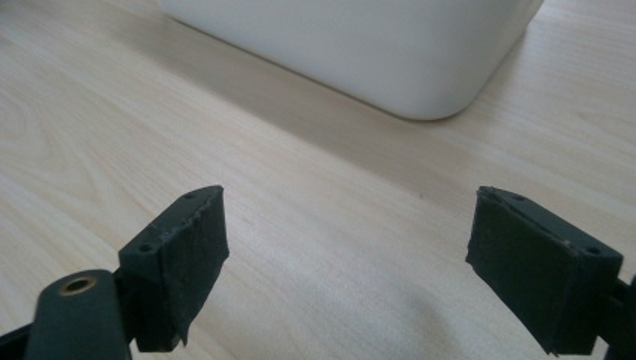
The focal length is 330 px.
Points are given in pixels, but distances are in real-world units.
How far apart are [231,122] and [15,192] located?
11.2cm

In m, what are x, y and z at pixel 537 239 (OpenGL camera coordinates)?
(0.047, -0.013, -0.070)

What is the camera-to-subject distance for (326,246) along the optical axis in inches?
5.46

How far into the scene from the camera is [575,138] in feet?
0.564

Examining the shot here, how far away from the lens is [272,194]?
0.156 meters

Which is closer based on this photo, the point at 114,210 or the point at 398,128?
the point at 114,210

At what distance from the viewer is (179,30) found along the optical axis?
254 millimetres

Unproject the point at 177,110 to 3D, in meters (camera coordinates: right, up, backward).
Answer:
(-0.084, 0.042, -0.196)

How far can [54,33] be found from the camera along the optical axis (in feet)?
0.843

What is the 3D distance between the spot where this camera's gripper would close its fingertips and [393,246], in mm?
41

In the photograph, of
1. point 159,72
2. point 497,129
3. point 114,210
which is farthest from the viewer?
point 159,72

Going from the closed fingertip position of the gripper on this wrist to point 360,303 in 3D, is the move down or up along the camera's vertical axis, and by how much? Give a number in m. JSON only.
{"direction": "down", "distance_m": 0.041}

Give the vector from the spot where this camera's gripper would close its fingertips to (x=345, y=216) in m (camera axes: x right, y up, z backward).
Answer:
(0.004, -0.010, -0.035)

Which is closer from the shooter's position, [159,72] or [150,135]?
[150,135]

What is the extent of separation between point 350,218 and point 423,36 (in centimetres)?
8.4

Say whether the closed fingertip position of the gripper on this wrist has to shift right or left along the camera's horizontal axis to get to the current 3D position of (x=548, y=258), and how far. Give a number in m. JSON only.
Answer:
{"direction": "right", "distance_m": 0.039}

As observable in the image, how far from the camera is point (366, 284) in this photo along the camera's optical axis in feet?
0.421

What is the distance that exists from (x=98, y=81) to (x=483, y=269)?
0.247 m

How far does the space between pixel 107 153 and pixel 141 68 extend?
0.262 feet

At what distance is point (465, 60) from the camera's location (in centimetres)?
14.4

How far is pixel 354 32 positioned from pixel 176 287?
0.441 ft

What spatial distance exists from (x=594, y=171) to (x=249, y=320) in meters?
0.175

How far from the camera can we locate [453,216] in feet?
0.477

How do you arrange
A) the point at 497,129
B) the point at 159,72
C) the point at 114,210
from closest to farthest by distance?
the point at 114,210 → the point at 497,129 → the point at 159,72

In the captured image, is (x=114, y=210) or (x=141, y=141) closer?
(x=114, y=210)

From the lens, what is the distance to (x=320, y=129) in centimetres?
18.2

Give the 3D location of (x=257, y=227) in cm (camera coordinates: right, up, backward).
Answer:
(-2.7, -2.1, -14.6)
